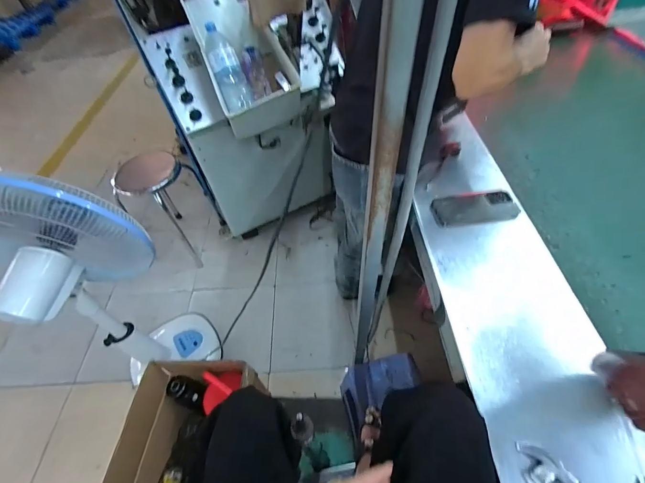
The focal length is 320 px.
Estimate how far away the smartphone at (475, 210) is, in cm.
71.1
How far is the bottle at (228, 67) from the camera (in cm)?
99.8
